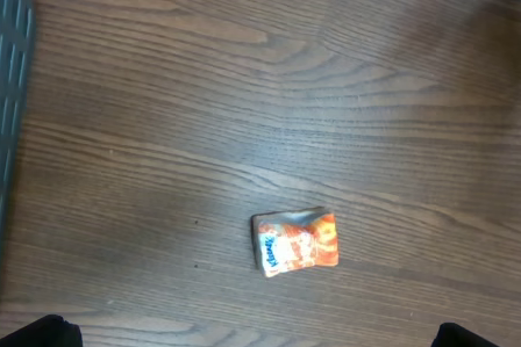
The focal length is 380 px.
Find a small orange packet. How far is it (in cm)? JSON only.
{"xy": [294, 235], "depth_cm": 34.1}
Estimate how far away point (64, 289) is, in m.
0.347
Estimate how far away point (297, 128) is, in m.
0.360
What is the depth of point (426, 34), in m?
0.367
